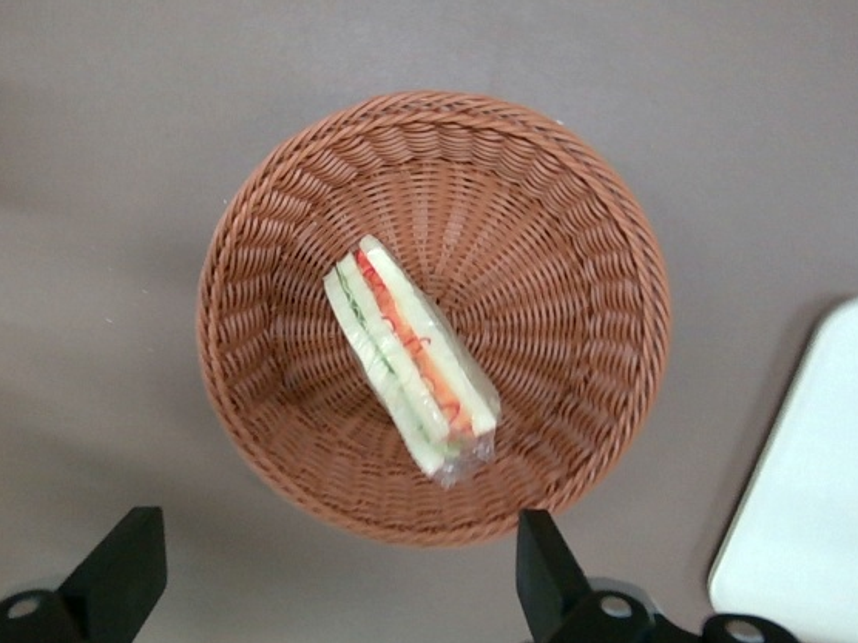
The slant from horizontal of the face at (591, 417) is 62 degrees.
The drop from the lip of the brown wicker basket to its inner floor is 4.5 cm.
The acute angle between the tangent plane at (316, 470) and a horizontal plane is 59 degrees.
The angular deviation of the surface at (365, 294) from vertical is 41 degrees.
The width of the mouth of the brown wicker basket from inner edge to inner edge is 27.3 cm.
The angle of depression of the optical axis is 76 degrees.
